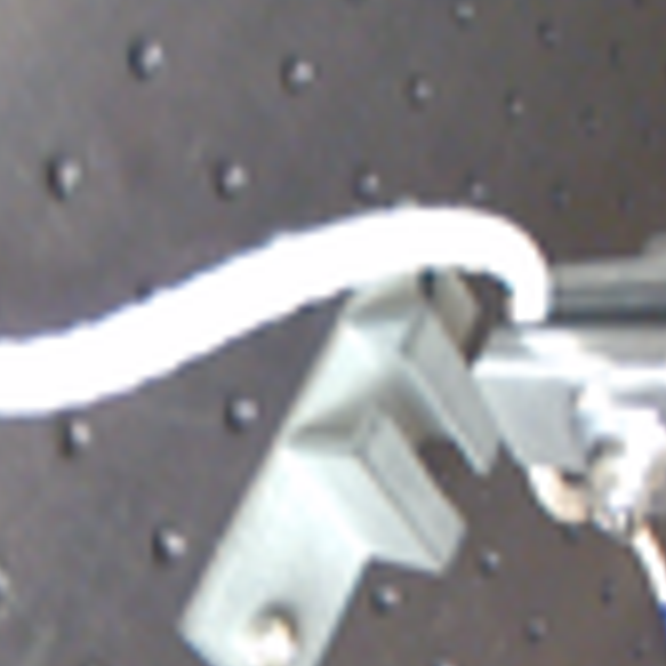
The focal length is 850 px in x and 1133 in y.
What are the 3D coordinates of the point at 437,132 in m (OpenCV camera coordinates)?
(0.025, -0.036, 0.203)

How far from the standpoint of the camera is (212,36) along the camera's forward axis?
0.167m

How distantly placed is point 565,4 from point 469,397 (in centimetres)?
11.4

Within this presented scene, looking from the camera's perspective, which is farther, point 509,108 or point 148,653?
point 509,108

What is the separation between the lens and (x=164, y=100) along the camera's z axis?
6.30 inches

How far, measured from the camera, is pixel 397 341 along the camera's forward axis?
0.546ft

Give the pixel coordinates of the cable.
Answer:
(116,341)

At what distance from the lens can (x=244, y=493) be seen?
0.169 meters

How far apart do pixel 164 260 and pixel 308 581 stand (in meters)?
0.058

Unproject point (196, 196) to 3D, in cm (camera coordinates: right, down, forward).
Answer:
(-2.6, -2.0, 16.4)

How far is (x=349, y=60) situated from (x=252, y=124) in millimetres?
29

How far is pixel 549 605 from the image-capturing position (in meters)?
0.226

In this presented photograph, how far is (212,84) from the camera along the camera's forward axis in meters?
0.166

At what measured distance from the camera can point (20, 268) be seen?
0.143 m

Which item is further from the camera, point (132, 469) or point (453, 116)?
point (453, 116)

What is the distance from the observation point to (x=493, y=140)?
0.705ft

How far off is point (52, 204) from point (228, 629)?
69 mm
